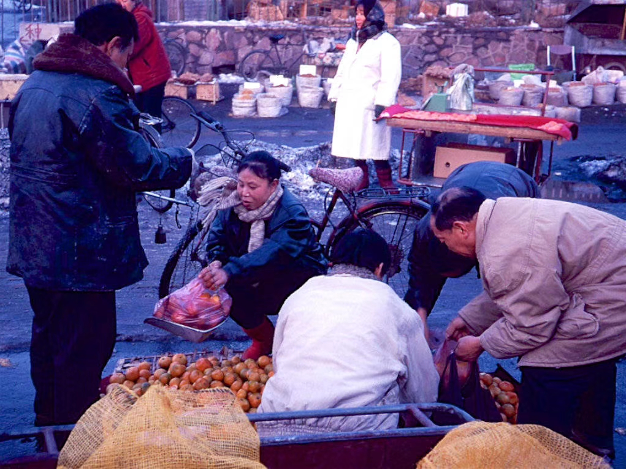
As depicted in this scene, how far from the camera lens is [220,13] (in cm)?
1827

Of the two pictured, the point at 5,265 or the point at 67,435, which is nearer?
the point at 67,435

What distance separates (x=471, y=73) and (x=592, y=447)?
19.5 ft

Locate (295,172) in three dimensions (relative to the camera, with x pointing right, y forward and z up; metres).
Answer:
(-0.23, 10.08, 0.79)

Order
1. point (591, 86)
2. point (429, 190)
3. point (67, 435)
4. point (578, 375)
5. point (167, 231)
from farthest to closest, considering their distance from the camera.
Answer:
1. point (591, 86)
2. point (167, 231)
3. point (429, 190)
4. point (578, 375)
5. point (67, 435)

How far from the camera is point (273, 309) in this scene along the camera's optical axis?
16.0 feet

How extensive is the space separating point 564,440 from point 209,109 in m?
13.4

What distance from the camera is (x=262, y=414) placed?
97.4 inches

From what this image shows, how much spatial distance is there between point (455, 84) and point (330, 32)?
9.59 meters

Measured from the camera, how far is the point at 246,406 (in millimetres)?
4235

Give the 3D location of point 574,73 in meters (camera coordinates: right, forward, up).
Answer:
(5.66, 16.92, 3.49)

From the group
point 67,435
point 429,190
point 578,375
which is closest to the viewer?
point 67,435

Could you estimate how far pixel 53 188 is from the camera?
3.42 metres

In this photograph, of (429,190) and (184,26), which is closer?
(429,190)

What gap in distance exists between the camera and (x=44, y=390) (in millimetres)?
3766

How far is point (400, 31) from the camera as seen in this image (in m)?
17.6

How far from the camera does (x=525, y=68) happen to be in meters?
15.8

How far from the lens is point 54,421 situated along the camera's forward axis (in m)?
3.73

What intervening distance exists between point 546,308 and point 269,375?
184 centimetres

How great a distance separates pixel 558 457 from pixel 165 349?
3.60 meters

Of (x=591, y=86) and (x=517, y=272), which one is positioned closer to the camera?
(x=517, y=272)

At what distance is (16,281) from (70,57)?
366cm

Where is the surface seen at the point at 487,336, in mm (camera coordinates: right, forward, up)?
(765, 3418, -447)
